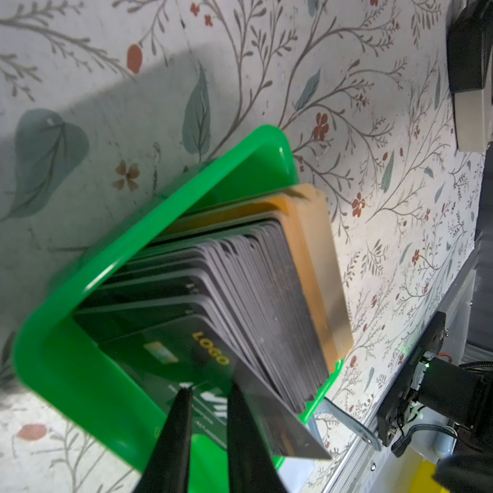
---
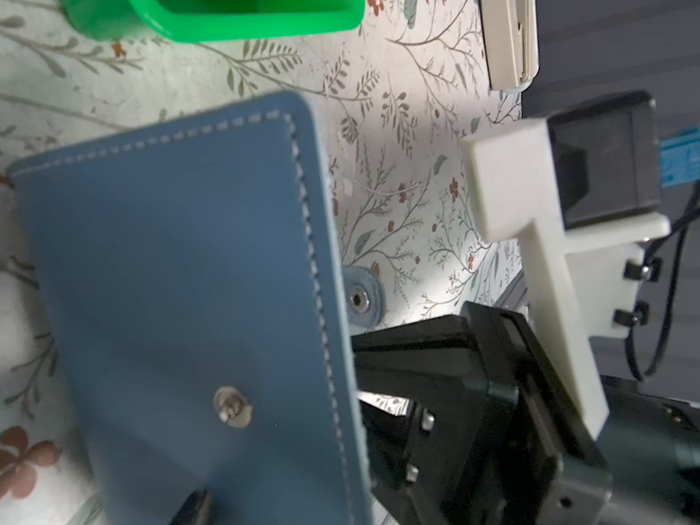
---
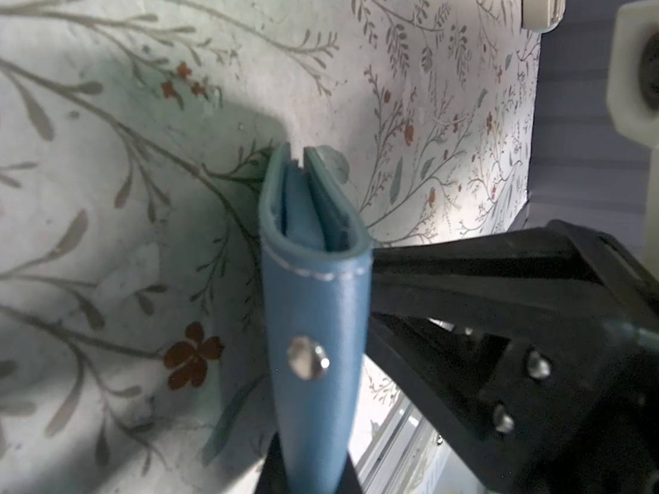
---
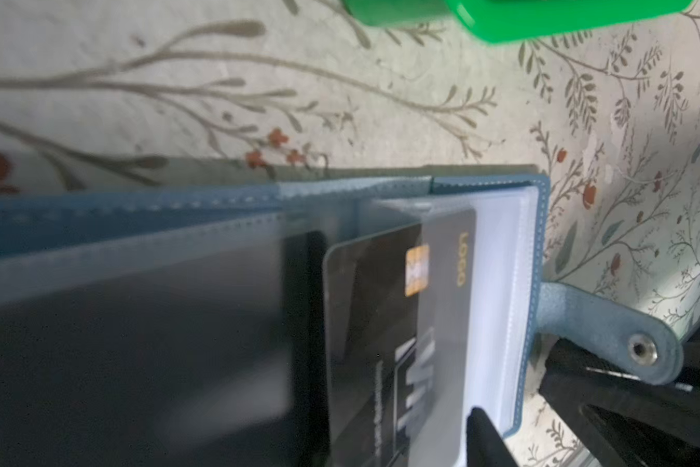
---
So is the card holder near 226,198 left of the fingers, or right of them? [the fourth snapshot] Left
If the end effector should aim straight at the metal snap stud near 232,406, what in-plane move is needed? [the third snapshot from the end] Left 0.5 in; up 1.2 in
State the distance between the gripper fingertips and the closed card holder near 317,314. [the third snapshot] 2.1 in
